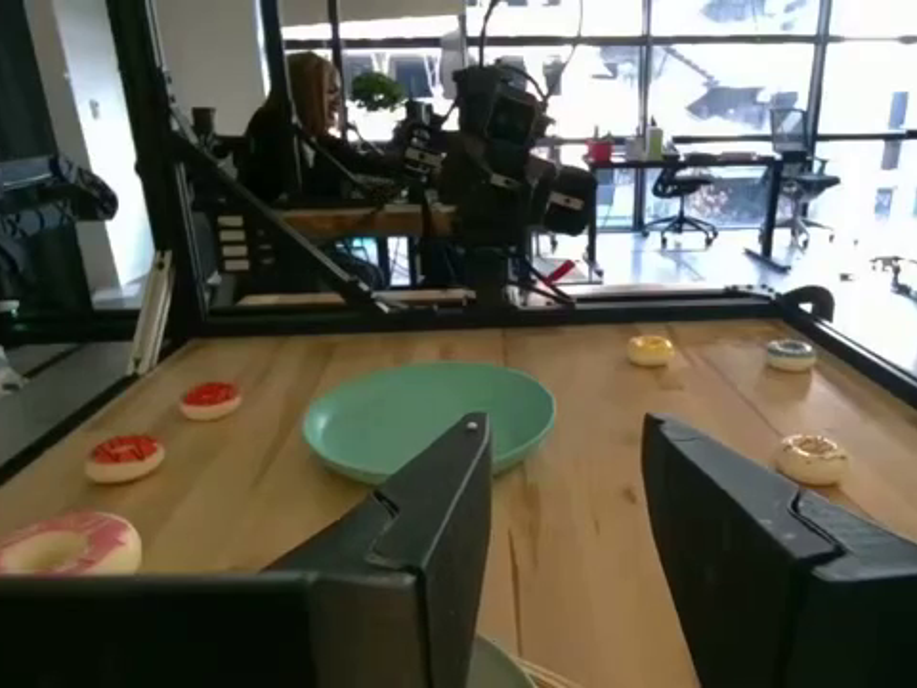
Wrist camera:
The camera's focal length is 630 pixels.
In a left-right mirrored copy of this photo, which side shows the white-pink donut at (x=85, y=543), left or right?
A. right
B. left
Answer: A
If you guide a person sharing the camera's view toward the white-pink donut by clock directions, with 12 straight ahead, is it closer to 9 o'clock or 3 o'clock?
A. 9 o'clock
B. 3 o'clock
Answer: A
